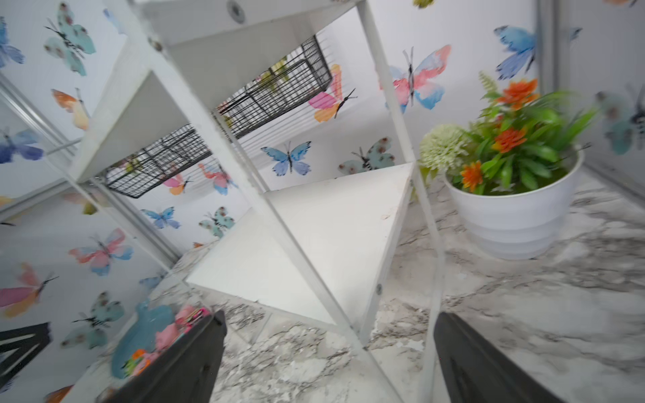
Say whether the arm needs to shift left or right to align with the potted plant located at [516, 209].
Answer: right
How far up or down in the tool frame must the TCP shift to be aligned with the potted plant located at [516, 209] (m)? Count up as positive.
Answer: -0.024
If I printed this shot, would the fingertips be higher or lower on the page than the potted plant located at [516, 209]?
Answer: lower
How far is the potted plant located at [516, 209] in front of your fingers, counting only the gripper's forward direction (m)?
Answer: 0.143
